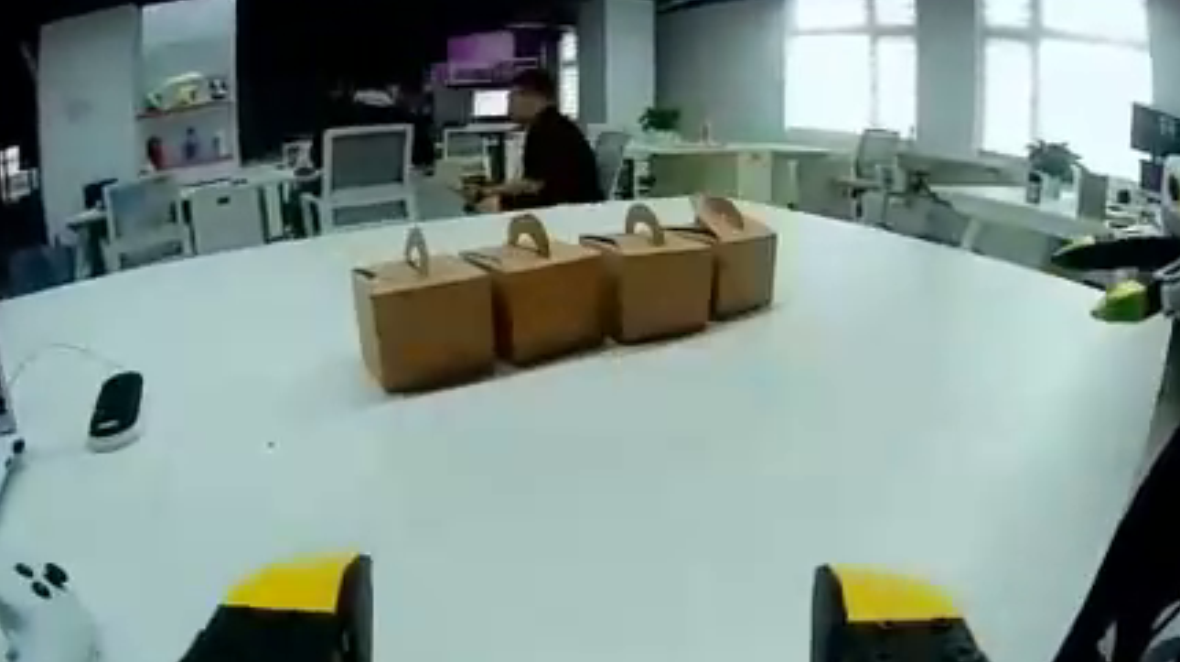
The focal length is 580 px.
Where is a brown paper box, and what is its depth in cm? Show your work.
Location: (544, 281)
Opposite edges: (495, 302), (599, 265)
Apparent size = sqrt((599 - 495)^2 + (302 - 265)^2) = 110 px
True size: about 9.8 cm
Depth = focal length * true size / apparent size = 580 * 9.8 / 110 = 51.7 cm
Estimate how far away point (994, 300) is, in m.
0.628
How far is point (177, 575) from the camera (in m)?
0.225
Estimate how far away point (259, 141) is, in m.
4.448
